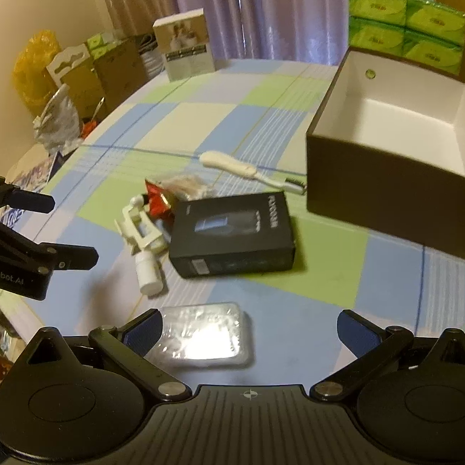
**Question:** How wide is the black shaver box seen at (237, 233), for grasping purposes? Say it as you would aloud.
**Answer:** nine centimetres

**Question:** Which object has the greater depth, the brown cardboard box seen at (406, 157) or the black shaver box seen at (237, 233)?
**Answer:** the black shaver box

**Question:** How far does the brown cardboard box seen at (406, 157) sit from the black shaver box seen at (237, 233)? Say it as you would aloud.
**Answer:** eighteen centimetres

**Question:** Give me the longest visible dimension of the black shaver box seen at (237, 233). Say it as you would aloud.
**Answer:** thirteen centimetres

